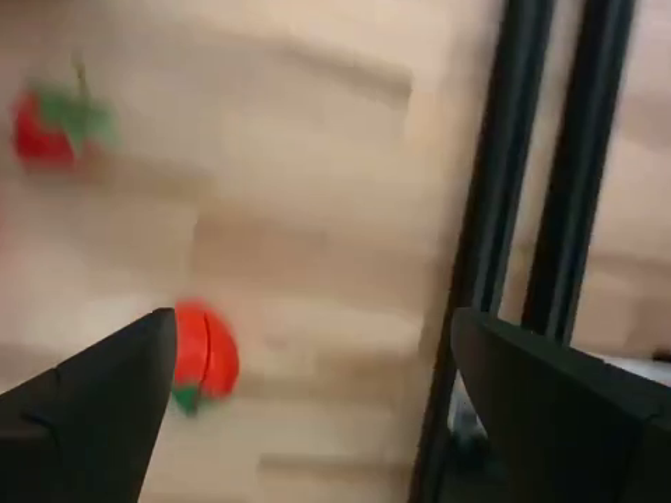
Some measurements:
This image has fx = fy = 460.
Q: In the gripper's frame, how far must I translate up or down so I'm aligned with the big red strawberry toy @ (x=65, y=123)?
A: up 3.9 cm
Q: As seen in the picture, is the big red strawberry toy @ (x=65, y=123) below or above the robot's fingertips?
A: above
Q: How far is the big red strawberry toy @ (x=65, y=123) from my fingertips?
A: 14.7 cm
